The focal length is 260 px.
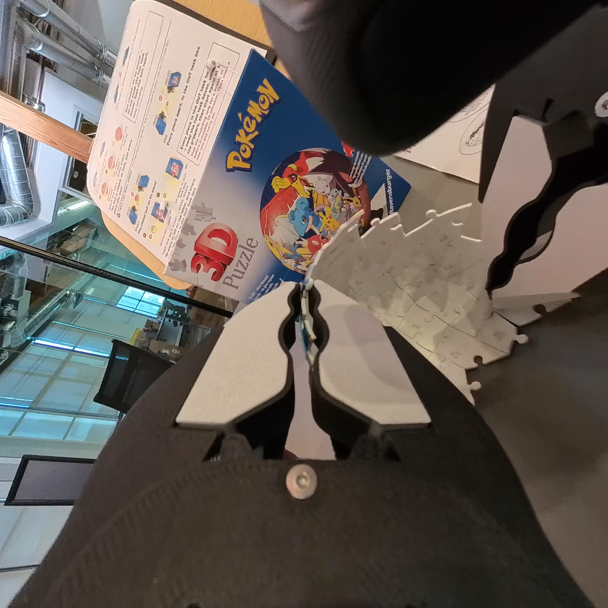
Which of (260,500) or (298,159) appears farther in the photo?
(298,159)

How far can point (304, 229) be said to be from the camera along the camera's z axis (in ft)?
0.844

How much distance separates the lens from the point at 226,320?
3957 mm

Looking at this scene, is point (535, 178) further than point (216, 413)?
Yes

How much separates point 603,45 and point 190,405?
145 millimetres

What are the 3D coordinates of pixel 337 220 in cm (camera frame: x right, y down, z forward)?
(3.4, -8.7, 26.6)

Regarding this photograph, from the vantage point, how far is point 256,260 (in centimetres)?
25.2

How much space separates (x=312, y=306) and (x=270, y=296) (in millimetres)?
21

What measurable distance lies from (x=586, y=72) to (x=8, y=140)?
13.343ft

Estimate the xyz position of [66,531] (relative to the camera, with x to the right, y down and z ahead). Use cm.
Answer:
(-4.3, 4.1, 4.6)

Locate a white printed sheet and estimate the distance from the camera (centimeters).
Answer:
[148,115], 34.7 centimeters

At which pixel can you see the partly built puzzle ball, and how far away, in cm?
(411, 289), 18.5 cm

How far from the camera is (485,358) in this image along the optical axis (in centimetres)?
15.9

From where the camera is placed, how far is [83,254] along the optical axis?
15.747ft

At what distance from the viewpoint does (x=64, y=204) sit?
12.663ft

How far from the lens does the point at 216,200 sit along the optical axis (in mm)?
221

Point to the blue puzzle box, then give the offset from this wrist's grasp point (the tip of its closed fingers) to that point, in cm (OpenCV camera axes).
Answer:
(279, 148), offset (-2.1, -12.6, 8.0)

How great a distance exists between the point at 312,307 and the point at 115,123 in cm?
47.0

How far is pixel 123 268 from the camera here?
4.954m

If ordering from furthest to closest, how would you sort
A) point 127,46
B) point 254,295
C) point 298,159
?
point 127,46 > point 254,295 > point 298,159
